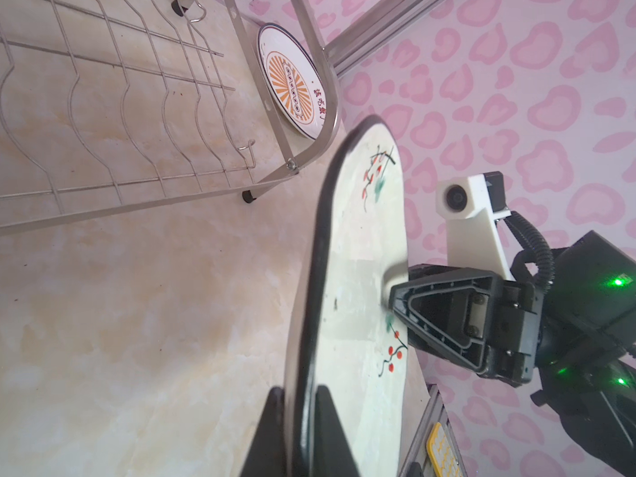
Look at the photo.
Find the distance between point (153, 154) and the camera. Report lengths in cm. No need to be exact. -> 27 cm
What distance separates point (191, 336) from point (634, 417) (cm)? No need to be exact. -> 35 cm
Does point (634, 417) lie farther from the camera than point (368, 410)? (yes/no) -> Yes
